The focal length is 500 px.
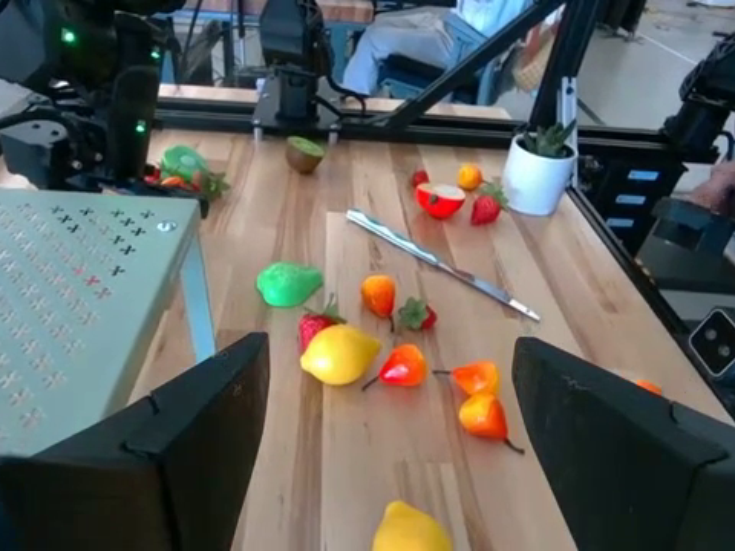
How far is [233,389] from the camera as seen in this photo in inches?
3.17

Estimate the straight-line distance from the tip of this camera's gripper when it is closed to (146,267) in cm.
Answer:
16.0

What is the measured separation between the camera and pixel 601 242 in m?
0.573

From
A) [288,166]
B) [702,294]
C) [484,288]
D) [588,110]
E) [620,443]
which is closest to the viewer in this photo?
[620,443]

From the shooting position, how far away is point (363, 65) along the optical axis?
1966 mm

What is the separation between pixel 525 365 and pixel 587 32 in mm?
692

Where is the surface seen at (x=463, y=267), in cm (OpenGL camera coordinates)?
(9.7, 0.9, -51.0)

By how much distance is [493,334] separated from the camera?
43.6 cm

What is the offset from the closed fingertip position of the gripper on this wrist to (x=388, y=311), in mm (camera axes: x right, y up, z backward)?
(12, -12, -325)

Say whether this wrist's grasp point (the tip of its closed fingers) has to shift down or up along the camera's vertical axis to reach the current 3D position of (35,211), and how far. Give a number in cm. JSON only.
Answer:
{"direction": "up", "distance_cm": 5.3}

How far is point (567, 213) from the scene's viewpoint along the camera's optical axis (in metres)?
0.620

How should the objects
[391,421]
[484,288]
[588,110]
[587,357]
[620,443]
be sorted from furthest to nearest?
[588,110], [484,288], [587,357], [391,421], [620,443]

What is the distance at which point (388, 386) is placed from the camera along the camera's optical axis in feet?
1.240

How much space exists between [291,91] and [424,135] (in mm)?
203

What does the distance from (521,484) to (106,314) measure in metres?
0.272

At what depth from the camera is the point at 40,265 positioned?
0.219 metres

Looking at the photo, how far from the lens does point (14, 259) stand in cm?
22.1

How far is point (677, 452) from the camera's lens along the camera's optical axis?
0.205ft

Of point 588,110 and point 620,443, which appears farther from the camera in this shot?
point 588,110

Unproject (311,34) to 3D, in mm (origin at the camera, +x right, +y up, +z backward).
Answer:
(-71, 305, -624)

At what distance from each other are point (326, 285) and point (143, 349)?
276 mm

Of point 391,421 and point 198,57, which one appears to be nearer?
point 391,421

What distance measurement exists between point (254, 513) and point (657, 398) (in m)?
0.271

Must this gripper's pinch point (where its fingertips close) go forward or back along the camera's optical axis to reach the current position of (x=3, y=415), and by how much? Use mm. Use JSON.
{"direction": "forward", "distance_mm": 47}

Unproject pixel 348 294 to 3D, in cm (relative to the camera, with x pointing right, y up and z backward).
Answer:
(-1.8, -1.8, -45.9)

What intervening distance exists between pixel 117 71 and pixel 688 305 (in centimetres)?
210.6

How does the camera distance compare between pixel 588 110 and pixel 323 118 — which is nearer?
pixel 323 118
